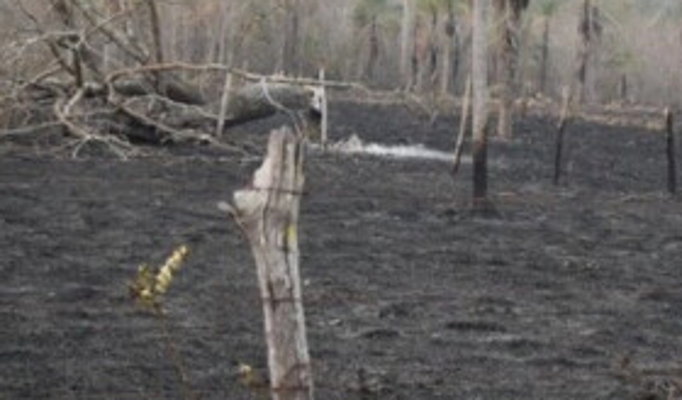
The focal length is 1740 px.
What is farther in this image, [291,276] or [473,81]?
[473,81]

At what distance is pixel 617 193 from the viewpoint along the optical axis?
76.4 ft

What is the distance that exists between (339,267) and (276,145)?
36.2 feet

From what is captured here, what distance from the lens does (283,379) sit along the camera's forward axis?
4249 millimetres

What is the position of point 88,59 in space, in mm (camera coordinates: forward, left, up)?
(22845, 3230, 1799)

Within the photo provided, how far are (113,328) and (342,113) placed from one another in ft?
113

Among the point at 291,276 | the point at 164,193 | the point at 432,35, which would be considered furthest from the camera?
the point at 432,35

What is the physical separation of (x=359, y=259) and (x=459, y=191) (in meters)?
7.25

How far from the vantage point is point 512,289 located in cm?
1428

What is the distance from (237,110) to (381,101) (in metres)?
33.8

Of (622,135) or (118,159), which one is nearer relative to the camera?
(118,159)

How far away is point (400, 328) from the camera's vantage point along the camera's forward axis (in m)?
12.2

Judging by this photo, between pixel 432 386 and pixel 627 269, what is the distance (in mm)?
5769

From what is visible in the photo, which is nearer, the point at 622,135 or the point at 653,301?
the point at 653,301

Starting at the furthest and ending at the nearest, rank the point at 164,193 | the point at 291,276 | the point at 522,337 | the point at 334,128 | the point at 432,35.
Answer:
the point at 432,35, the point at 334,128, the point at 164,193, the point at 522,337, the point at 291,276

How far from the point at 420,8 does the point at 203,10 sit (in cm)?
2194

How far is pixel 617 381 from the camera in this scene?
10.6 m

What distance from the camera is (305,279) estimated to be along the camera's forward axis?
14.5 metres

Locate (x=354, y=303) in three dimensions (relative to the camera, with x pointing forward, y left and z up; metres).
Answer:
(13.11, -0.10, -0.78)

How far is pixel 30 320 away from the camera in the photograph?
11.8 metres

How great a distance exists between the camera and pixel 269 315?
4.22m

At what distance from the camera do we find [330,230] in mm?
17723

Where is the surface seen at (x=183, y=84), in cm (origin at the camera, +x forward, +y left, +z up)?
(2609, 231, 171)
